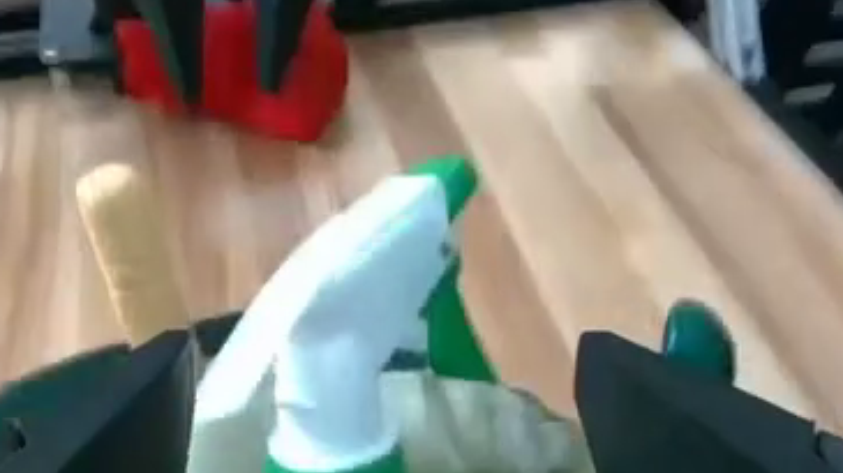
Input: How far do I need to slide sideways to line up with the wooden tool handle? A rough figure will do.
Output: 0.05 m to the left
Input: please estimate depth for the red glove
A rough figure will do.
Output: 0.43 m
Input: left/right distance from the fingertips to the red glove
A rough figure will do.
Output: 0.03 m to the left
Input: Along the tool's pointing axis, how far past the tip is the wooden tool handle? A rough figure will do.
Output: 0.05 m
